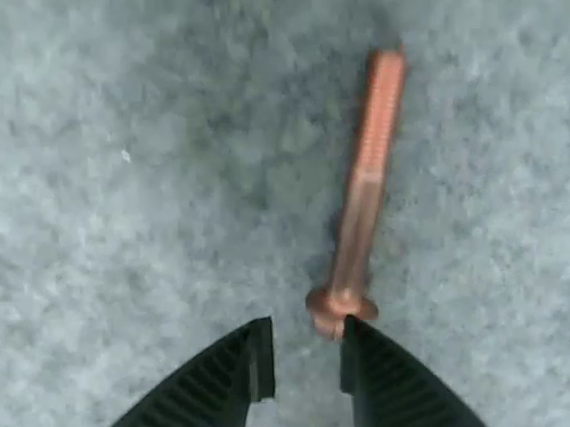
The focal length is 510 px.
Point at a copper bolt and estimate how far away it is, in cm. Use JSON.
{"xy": [358, 189], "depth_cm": 13.2}
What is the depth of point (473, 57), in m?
0.128
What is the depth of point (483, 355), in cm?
16.3
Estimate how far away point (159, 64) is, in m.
0.128
